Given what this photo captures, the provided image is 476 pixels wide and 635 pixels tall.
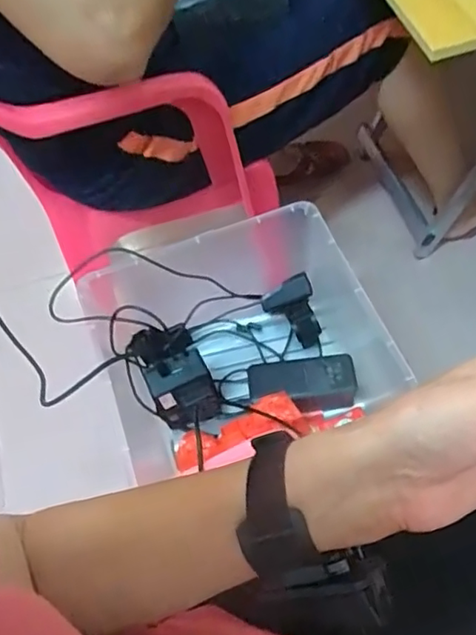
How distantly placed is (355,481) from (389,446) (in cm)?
2.3

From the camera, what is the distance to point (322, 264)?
2.527ft

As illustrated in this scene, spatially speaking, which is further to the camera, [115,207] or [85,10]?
[115,207]

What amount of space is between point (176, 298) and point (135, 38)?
334 millimetres

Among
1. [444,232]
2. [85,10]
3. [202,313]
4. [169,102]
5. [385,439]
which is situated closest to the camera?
[385,439]

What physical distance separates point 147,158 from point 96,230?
17.6 cm

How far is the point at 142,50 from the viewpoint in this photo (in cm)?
49.7

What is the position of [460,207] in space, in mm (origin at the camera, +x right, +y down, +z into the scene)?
(414, -200, 1029)

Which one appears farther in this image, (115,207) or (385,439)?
(115,207)

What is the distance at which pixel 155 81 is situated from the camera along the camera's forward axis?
2.128ft

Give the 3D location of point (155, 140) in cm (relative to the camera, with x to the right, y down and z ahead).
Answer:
(-9.1, -20.5, 71.2)

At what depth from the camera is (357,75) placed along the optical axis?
0.832 metres

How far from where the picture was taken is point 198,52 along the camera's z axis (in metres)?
0.806

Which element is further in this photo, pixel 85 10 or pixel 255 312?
pixel 255 312

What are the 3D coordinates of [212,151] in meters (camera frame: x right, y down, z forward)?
(-0.025, -0.205, 0.747)

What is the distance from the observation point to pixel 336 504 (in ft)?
0.802

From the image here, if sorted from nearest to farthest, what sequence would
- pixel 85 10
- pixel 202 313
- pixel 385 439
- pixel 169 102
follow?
1. pixel 385 439
2. pixel 85 10
3. pixel 169 102
4. pixel 202 313

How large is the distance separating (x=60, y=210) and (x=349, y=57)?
0.460 metres

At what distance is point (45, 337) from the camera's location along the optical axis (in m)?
1.242

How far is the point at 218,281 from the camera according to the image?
0.762m

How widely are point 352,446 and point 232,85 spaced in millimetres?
757

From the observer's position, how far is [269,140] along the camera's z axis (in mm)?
817

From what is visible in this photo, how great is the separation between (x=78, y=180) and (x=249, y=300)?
26.0cm
